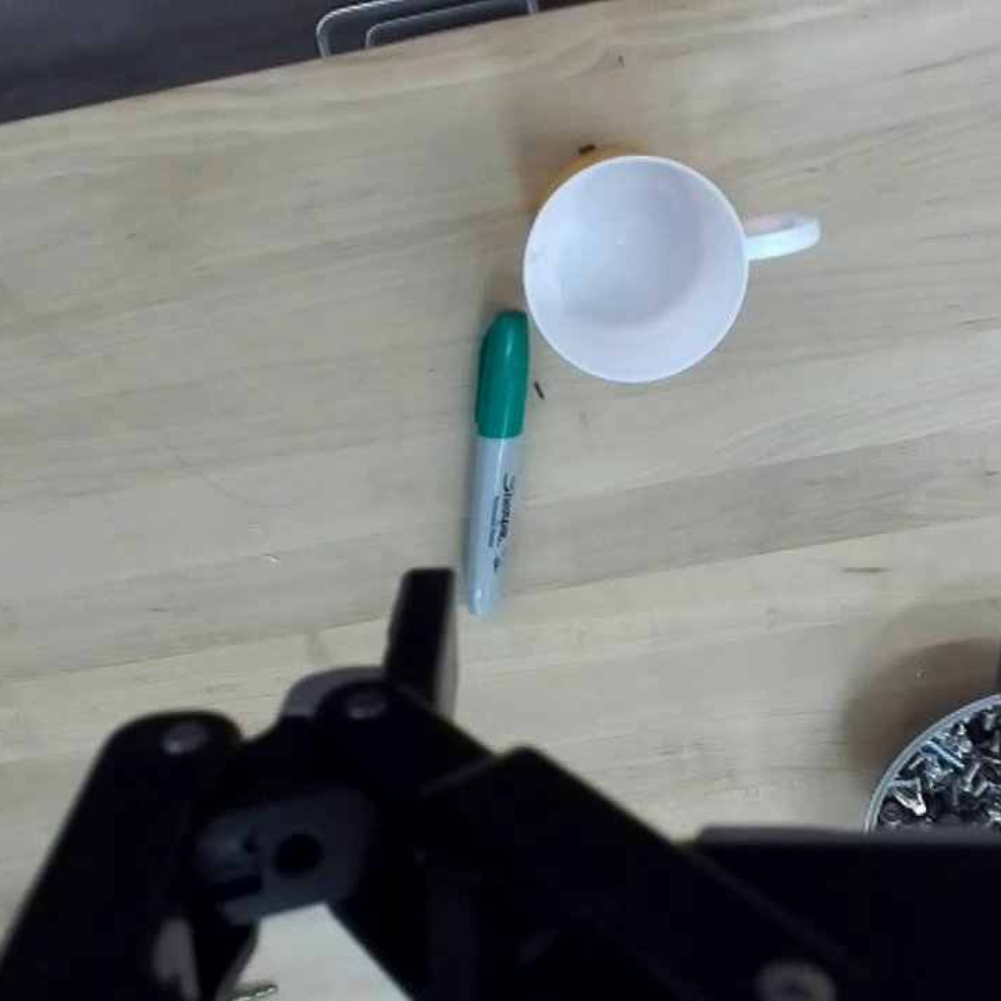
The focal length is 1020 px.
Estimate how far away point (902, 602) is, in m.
0.47
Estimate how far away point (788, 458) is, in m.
0.44
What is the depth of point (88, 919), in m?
0.08
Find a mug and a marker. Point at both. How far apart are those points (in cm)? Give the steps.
Mug: pixel (644, 248), depth ≈ 40.3 cm
Marker: pixel (502, 377), depth ≈ 41.0 cm
Gap across the image ≈ 7.5 cm
Depth gap = 41.0 − 40.3 = 0.7 cm
Total distance = √(gap across the image² + depth gap²) = √(7.5² + 0.7²) = 7.5 cm
